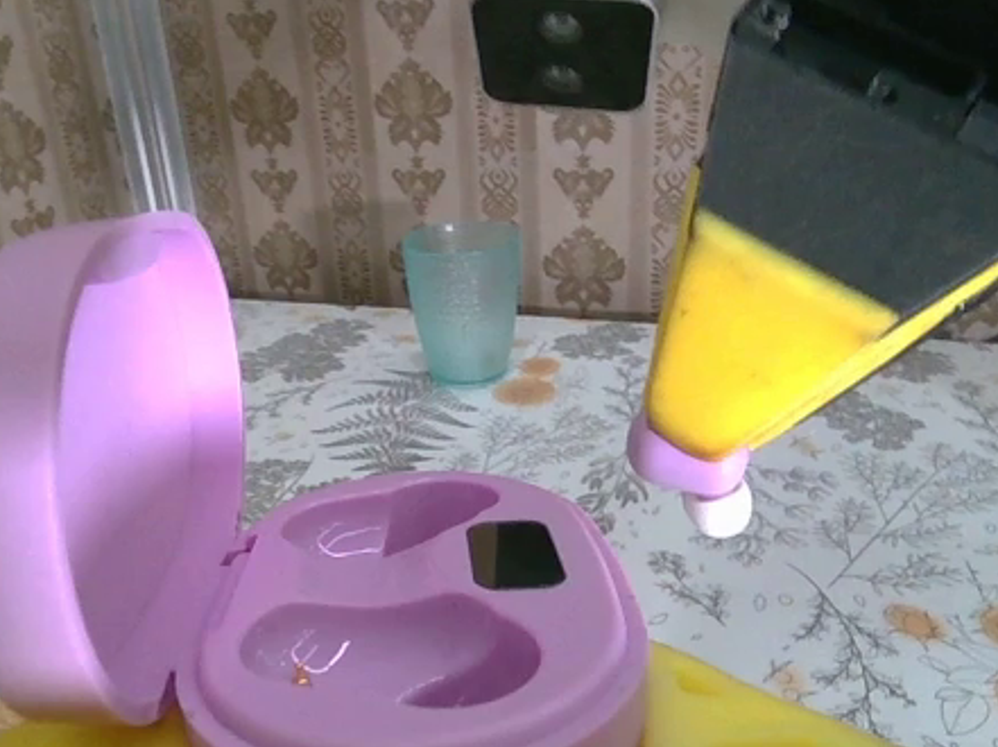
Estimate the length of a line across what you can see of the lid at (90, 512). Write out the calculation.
Physical size ≈ 3.6 cm
Opposite edges: (90, 225), (90, 718)
Size in pixels = 718 - 225 = 493 px
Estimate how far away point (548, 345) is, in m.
0.652
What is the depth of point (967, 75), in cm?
14.6
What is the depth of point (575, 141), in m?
0.692
